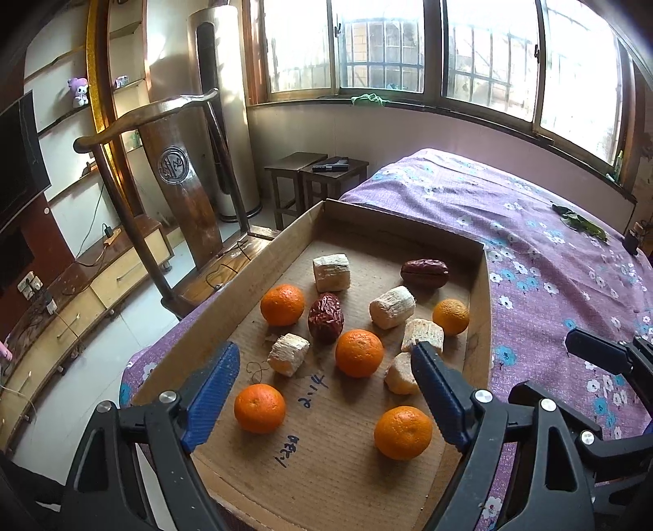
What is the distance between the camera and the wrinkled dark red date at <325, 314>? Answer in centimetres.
18.8 centimetres.

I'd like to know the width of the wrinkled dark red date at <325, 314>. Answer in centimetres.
2.8 centimetres.

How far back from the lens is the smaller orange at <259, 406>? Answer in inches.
5.3 inches.

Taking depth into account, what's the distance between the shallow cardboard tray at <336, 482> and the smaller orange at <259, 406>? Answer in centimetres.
7.0 centimetres.

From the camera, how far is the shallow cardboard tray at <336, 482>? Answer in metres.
0.118 metres.

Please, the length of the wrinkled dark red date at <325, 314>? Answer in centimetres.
4.0 centimetres.

